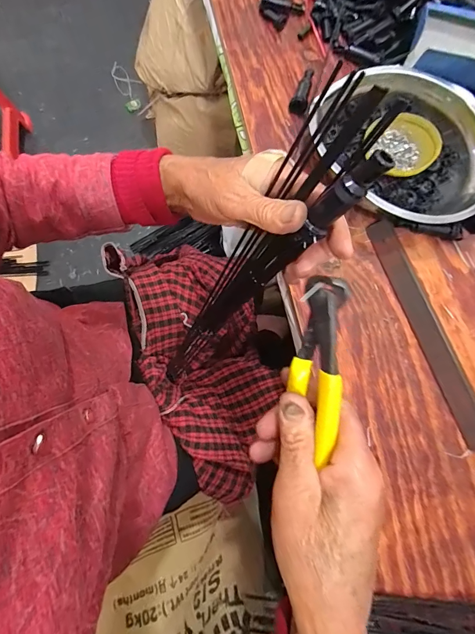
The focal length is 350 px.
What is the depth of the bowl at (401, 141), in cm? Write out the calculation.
Edge pixels: (432, 124), (389, 176)
True span ~ 8.5 cm
Span in the image = sqrt((432 - 389)**2 + (176 - 124)**2) = 67 px
Distance from the camera = focal length * true span / span in the image = 350 * 8.5 / 67 = 44.4 cm
